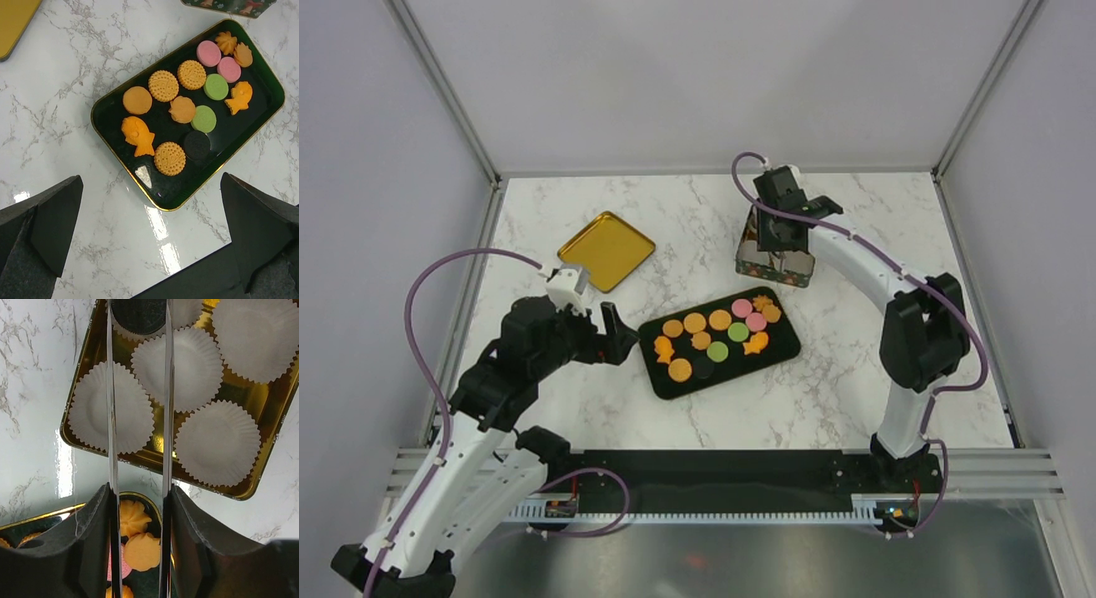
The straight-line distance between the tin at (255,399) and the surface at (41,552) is 23 cm.
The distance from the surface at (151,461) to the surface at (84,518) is 15 cm.
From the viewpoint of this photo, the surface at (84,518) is 10 cm away.
